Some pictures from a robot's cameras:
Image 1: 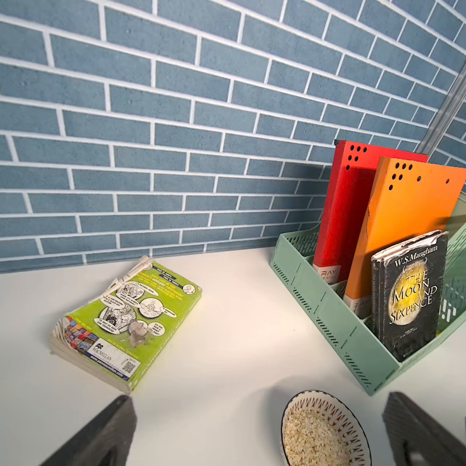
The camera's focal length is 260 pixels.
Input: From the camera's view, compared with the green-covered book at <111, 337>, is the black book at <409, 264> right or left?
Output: right
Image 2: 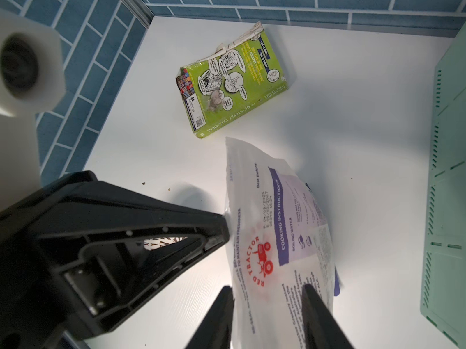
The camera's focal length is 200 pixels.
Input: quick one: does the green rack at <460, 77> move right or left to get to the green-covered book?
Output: left
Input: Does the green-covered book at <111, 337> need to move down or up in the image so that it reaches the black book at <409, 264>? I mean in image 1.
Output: up
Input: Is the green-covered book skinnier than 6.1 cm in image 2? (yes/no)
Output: No.
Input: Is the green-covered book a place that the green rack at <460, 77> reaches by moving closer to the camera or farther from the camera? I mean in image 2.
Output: farther
